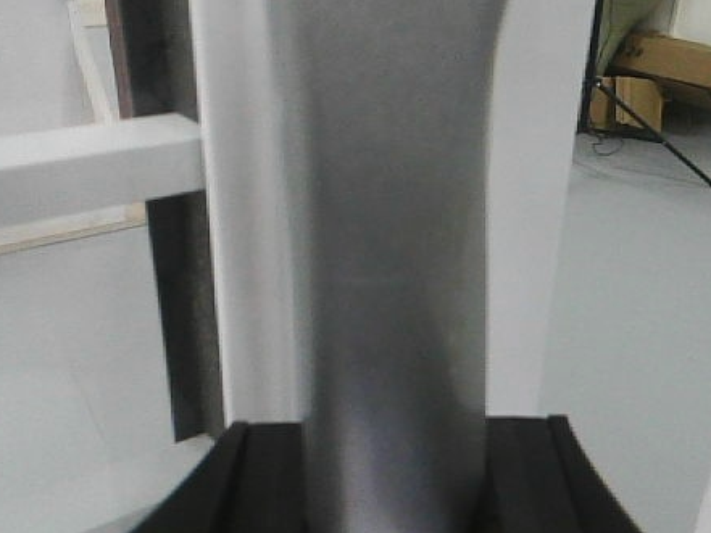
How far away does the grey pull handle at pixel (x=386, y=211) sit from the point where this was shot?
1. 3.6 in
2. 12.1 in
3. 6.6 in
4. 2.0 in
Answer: 1
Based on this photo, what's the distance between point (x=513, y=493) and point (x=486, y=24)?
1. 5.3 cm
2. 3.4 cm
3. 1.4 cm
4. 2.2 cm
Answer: 1
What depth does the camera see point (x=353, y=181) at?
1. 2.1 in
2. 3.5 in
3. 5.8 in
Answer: 2
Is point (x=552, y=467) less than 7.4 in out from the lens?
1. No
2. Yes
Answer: 2
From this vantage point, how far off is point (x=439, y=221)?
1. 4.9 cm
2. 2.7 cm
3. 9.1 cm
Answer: 3
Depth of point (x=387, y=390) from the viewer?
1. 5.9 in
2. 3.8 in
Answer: 2
